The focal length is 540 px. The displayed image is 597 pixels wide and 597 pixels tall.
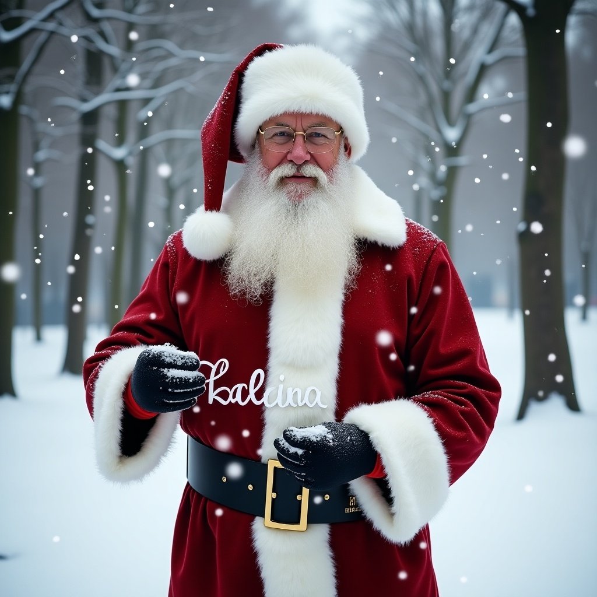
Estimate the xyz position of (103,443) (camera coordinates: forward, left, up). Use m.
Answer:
(1.60, 0.58, -0.43)

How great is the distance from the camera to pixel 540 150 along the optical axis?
4258mm

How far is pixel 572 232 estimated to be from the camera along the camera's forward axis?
200 inches

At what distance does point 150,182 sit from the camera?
778 cm

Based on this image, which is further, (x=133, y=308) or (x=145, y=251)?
(x=145, y=251)

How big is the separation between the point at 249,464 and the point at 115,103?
5.14 meters

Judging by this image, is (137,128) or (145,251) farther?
(145,251)

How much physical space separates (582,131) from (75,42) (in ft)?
15.1

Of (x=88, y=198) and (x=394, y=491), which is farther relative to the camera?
(x=88, y=198)

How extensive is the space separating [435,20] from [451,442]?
544 cm

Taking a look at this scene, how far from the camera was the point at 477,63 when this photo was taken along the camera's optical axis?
5180mm

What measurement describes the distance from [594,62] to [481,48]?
982 millimetres

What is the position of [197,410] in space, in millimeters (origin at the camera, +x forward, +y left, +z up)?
(1626, 303, -334)

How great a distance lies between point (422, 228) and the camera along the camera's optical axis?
1.75 m

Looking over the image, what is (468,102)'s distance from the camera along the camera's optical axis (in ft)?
17.4

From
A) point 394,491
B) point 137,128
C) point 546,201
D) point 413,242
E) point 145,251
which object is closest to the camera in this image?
point 394,491

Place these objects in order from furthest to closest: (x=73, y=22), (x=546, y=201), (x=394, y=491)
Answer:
(x=73, y=22)
(x=546, y=201)
(x=394, y=491)

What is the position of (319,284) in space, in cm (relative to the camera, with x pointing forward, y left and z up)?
(164, -6, 4)

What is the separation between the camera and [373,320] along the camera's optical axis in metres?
1.57

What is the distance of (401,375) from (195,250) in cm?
74

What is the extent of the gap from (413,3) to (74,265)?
4.34m

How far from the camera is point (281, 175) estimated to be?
1.70 m

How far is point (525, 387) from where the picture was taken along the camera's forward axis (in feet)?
14.2
